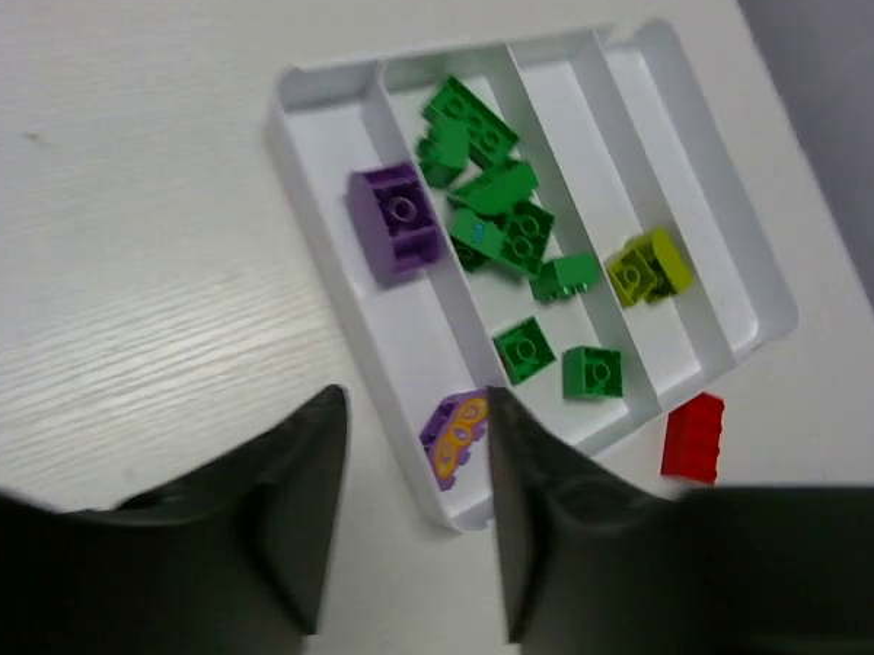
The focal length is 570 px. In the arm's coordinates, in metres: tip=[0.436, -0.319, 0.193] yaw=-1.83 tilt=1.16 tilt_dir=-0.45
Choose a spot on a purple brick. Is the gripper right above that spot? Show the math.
Purple brick: pixel (386, 198)
Spot straight below the gripper: (296, 436)
Offset right in the picture ~ 0.033 m
Offset up in the picture ~ 0.128 m
Picture right, in the arm's axes = (cos(yaw), sin(yaw)) = (cos(-1.83), sin(-1.83)) = (-0.256, -0.967)
Picture up, in the arm's axes = (-sin(yaw), cos(yaw)) = (0.967, -0.256)
Move = offset right * picture right + offset up * picture up = 0.033 * (-0.256, -0.967) + 0.128 * (0.967, -0.256) = (0.115, -0.065) m
Target = tip + move = (0.436, -0.319) + (0.115, -0.065) = (0.551, -0.384) m
Distance to move = sqrt(0.115**2 + (-0.065)**2) = 0.132 m
Lined up (within 0.02 m)? 0.132 >= 0.02, so no
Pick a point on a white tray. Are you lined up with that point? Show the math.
White tray: pixel (624, 147)
Spot straight below the gripper: (296, 436)
Offset right in the picture ~ 0.220 m
Offset up in the picture ~ 0.215 m
Picture right, in the arm's axes = (cos(yaw), sin(yaw)) = (cos(-1.83), sin(-1.83)) = (-0.256, -0.967)
Picture up, in the arm's axes = (-sin(yaw), cos(yaw)) = (0.967, -0.256)
Move = offset right * picture right + offset up * picture up = 0.220 * (-0.256, -0.967) + 0.215 * (0.967, -0.256) = (0.152, -0.268) m
Target = tip + move = (0.436, -0.319) + (0.152, -0.268) = (0.588, -0.587) m
Distance to move = sqrt(0.152**2 + (-0.268)**2) = 0.308 m
Lined up (within 0.02 m)? 0.308 >= 0.02, so no
